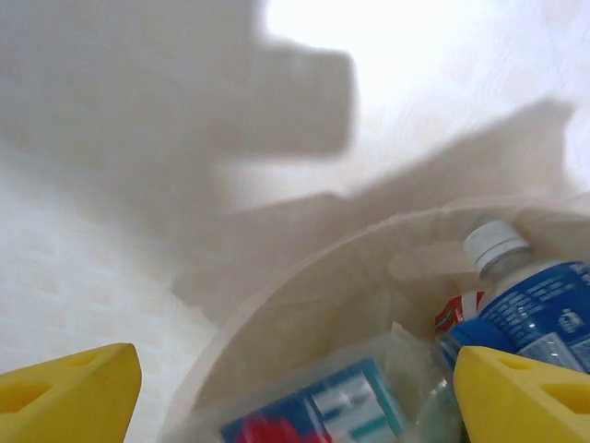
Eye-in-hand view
Q: Ignoring left-right and up-down, how far ahead of the fingers along the gripper's axis is the white cap? A rough figure will do.
A: 12 cm.
Q: The white cap - right of the hand or not?
A: Yes.
Q: how much further does the gripper need to advance to be level with the blue-labelled bottle at pixel (x=537, y=300)
A rough figure will do.
A: 7 cm.
